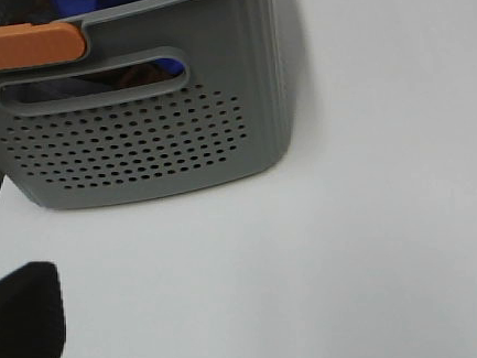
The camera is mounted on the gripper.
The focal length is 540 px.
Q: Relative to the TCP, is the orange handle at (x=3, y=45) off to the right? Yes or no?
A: no
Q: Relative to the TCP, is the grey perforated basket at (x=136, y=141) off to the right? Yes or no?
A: no
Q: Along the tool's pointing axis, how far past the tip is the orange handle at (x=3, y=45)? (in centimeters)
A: 20.3 centimeters
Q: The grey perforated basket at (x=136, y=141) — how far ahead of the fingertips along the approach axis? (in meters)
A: 0.265 meters
